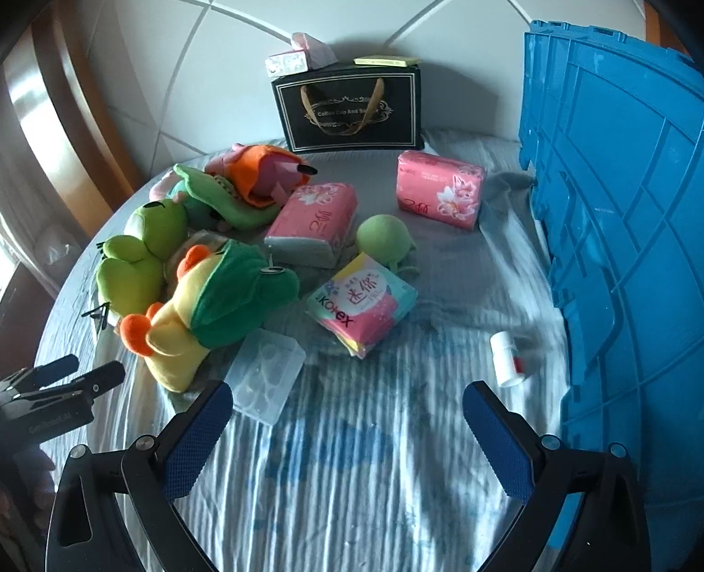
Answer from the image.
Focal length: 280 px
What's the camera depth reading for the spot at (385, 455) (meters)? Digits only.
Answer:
0.211
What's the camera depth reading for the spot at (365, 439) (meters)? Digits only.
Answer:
0.222
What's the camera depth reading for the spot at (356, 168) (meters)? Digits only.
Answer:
0.489
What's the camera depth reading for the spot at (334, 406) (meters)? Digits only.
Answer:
0.244
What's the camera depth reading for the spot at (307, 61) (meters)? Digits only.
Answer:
0.385
